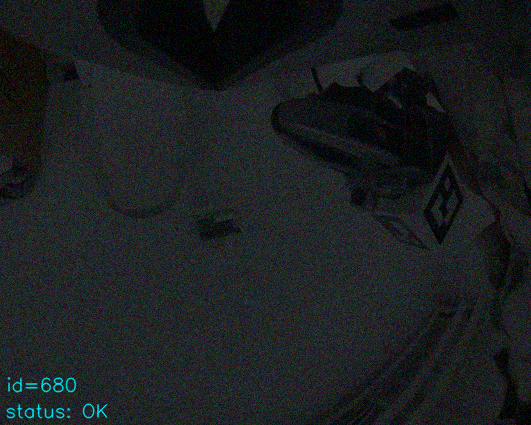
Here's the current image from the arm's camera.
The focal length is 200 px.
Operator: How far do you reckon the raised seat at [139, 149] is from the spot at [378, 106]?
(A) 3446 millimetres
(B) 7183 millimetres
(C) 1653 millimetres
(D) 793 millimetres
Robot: D
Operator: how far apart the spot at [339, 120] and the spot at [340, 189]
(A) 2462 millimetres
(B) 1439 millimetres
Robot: B
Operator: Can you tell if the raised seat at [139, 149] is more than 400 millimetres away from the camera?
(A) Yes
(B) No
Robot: A
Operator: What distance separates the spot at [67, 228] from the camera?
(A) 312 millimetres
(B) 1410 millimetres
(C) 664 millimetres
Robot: C
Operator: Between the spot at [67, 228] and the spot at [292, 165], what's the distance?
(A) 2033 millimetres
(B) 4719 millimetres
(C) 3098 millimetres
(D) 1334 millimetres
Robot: D
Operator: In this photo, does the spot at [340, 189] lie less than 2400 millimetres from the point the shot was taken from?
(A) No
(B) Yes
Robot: B
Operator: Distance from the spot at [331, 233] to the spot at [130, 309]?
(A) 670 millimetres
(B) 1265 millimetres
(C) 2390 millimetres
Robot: B
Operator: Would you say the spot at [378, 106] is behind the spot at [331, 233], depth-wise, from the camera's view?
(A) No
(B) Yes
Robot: A
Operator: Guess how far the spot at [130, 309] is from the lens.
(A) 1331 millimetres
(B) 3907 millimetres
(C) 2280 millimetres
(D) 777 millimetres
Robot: D
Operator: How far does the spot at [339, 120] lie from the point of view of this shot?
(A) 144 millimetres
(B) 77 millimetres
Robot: A
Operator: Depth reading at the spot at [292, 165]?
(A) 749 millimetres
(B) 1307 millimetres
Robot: B
